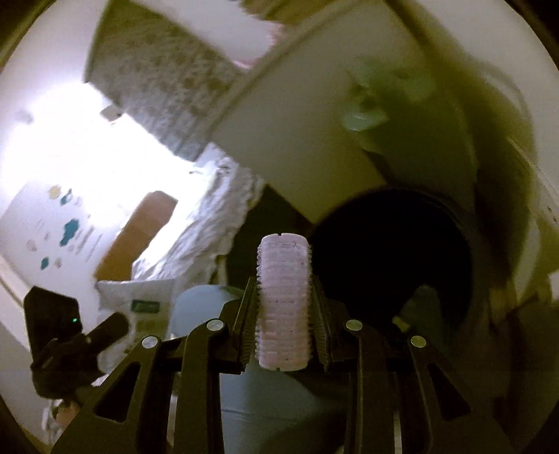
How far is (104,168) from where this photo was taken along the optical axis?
218.6 centimetres

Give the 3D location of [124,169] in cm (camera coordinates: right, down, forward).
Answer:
(-223.7, -91.2, 242.9)

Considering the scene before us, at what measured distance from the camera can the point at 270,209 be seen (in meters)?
1.034

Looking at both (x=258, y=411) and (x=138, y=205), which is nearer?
(x=258, y=411)

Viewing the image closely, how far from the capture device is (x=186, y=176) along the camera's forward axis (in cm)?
243.2

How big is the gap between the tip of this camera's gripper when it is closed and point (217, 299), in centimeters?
23.4

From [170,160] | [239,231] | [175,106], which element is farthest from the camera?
[170,160]

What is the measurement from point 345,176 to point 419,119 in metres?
0.354

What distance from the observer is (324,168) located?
0.566 m

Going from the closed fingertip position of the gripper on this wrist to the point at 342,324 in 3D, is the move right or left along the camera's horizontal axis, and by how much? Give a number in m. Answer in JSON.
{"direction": "right", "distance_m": 0.023}

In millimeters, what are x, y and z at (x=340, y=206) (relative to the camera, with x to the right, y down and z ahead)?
(95, -43, 334)

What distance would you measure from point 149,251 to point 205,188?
96.4 centimetres

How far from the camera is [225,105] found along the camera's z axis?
46.5 cm

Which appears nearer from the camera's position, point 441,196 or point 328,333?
point 328,333

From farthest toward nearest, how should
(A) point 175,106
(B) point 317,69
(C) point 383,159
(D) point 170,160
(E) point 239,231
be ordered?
1. (D) point 170,160
2. (A) point 175,106
3. (E) point 239,231
4. (B) point 317,69
5. (C) point 383,159

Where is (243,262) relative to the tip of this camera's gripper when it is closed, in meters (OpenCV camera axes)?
(-0.146, 0.079, 0.706)

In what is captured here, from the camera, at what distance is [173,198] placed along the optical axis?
282.2 cm

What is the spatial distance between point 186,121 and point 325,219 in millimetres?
2052

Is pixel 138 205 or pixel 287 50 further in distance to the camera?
pixel 138 205

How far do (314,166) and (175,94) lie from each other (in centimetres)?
184.7

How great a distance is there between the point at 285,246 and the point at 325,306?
4.0 cm

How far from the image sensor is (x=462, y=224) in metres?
0.174

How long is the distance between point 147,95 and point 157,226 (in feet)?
5.494

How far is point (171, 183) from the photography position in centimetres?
261.1

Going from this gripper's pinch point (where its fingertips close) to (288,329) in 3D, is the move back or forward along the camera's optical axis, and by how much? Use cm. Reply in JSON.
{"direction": "back", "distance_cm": 3.1}

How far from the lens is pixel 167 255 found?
66.48 inches

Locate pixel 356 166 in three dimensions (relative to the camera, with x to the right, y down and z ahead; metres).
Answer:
(0.199, -0.177, 0.532)
